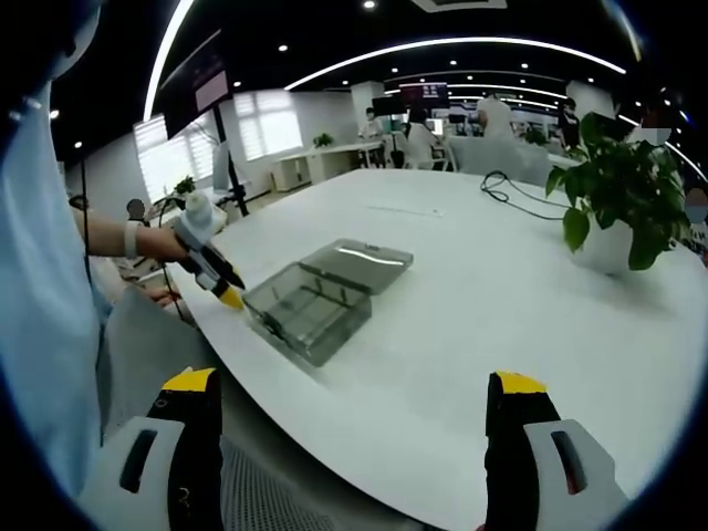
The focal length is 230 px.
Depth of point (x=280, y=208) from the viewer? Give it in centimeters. It's about 88.2 centimeters away.
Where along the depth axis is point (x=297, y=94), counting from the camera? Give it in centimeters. About 441.4 centimeters.
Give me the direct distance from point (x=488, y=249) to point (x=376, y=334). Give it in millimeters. Just about 295 millimeters.
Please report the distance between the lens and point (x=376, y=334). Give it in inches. The camera is 11.6 inches from point (x=376, y=334).
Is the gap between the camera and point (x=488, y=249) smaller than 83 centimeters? Yes.
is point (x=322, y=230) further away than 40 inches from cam No.
